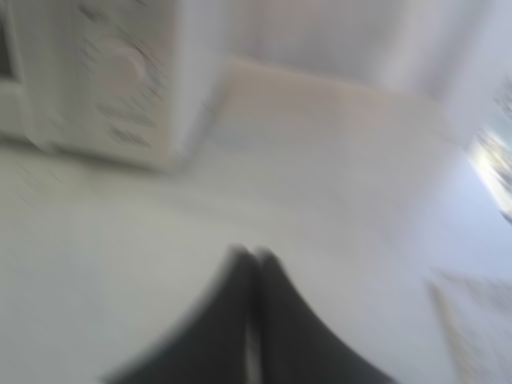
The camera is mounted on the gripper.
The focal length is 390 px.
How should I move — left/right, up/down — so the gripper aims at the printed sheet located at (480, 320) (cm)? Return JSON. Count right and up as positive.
{"right_cm": 18.0, "up_cm": -14.6}
